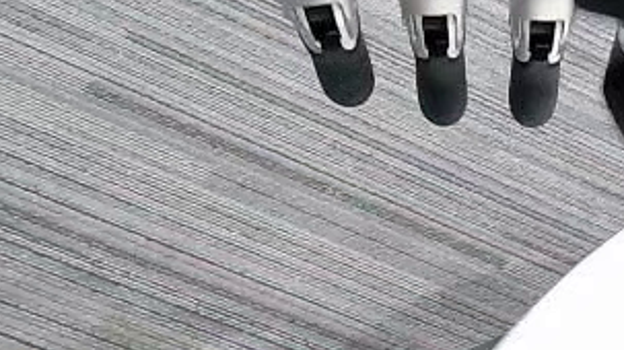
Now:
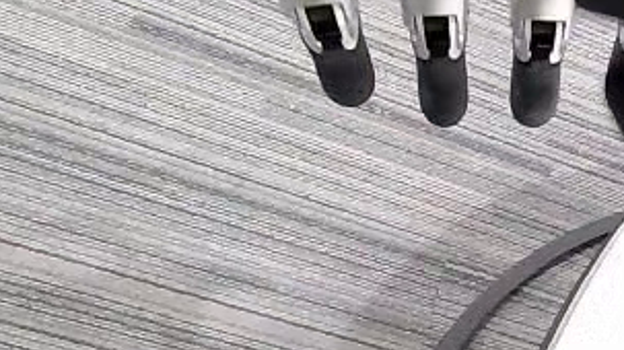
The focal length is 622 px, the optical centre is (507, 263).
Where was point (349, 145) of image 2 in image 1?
[294, 223]
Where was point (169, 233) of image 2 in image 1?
[87, 302]
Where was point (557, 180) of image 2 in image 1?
[509, 272]
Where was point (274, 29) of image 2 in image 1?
[232, 104]
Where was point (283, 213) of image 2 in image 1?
[213, 288]
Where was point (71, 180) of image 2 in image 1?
out of view
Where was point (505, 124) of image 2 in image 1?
[460, 213]
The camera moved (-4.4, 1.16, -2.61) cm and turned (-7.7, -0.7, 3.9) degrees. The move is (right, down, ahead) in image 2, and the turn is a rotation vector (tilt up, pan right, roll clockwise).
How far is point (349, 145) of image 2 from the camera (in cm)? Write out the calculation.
Same point in image 1: (294, 223)
Lens distortion: small
Corrected for the turn = (294, 223) rotated by (7.7, 0.7, -3.9) degrees = (294, 153)
Disparity in x = 294 - 349 = -55 px
Pixels from centre = 294 - 507 = -213 px
Depth = (focal length × move right - pixels from centre × move ahead) / disparity = (622 × (-4.4) - (-213) × (-2.61)) / (-55) = (-2736.8 - 555.93) / (-55) = -3292.73 / (-55) = 59.9 cm
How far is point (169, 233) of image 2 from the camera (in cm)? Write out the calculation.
Same point in image 1: (87, 302)
Lens distortion: small
Corrected for the turn = (87, 302) rotated by (7.7, 0.7, -3.9) degrees = (100, 246)
Disparity in x = 100 - 169 = -69 px
Pixels from centre = 100 - 507 = -407 px
Depth = (focal length × move right - pixels from centre × move ahead) / disparity = (622 × (-4.4) - (-407) × (-2.61)) / (-69) = (-2736.8 - 1062.27) / (-69) = -3799.07 / (-69) = 55.1 cm
